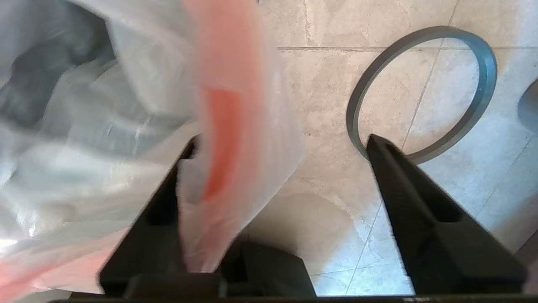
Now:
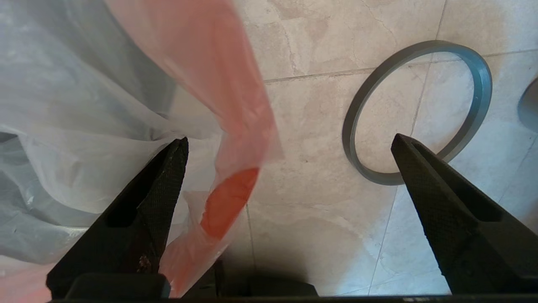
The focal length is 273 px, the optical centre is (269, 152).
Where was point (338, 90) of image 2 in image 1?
[348, 66]
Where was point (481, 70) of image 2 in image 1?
[487, 62]
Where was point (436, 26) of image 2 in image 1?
[451, 12]
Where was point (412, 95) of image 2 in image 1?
[418, 80]
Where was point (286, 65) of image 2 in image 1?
[300, 34]
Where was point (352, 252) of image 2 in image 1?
[343, 232]
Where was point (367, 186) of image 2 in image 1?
[365, 167]
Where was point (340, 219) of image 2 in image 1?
[335, 197]
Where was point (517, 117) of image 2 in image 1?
[516, 115]
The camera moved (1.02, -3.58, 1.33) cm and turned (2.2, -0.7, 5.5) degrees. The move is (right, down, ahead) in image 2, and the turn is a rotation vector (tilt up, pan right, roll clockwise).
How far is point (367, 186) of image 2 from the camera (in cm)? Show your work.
Match in image 1: (365, 167)
Lens distortion: small
Without the rotation = (365, 167) rotated by (-2.2, 0.7, -5.5) degrees = (370, 168)
Parallax in y = 168 − 186 = -18 px
Pixels from centre = 168 − 152 = 16 px
Depth = (focal length × move down − pixels from centre × move ahead) / parallax = (273 × (-3.58) − 16 × 1.33) / (-18) = (-977.34 − 21.28) / (-18) = -998.62 / (-18) = 55.5 cm
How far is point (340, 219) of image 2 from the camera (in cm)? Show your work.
Match in image 1: (335, 197)
Lens distortion: small
Without the rotation = (335, 197) rotated by (-2.2, 0.7, -5.5) degrees = (344, 201)
Parallax in y = 201 − 219 = -18 px
Pixels from centre = 201 − 152 = 49 px
Depth = (focal length × move down − pixels from centre × move ahead) / parallax = (273 × (-3.58) − 49 × 1.33) / (-18) = (-977.34 − 65.17) / (-18) = -1042.51 / (-18) = 57.9 cm
